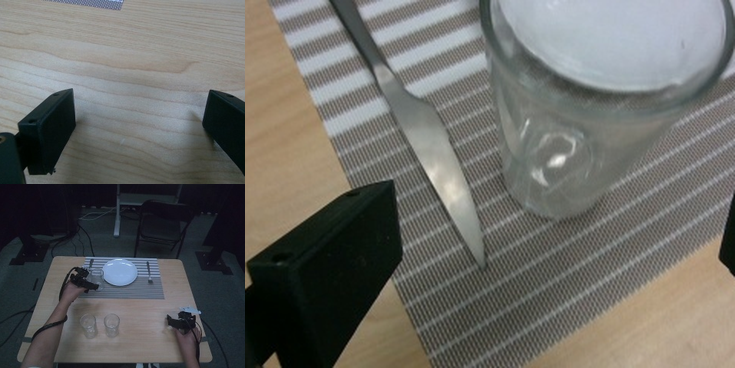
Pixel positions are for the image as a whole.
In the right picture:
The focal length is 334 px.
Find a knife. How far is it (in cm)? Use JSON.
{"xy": [437, 146], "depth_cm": 18.2}
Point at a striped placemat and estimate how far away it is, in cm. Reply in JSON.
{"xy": [634, 253], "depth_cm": 17.2}
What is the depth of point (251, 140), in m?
0.183
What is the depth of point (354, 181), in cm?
17.8
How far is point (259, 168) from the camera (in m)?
0.178
